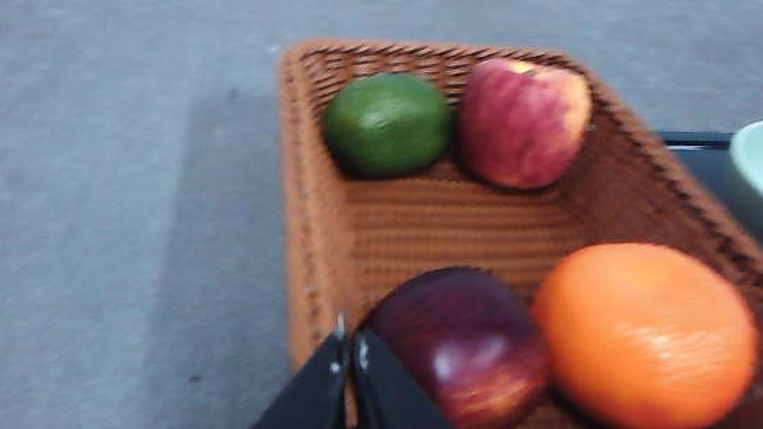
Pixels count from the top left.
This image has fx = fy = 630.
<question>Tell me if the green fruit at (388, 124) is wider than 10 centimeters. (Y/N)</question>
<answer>N</answer>
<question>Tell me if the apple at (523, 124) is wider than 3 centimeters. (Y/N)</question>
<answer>Y</answer>
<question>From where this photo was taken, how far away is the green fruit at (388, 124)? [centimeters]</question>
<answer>34 centimeters</answer>
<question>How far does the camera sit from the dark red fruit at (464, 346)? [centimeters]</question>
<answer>20 centimeters</answer>
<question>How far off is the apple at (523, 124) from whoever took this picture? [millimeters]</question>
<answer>335 millimeters</answer>
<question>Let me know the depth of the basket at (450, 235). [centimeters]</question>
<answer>34 centimeters</answer>
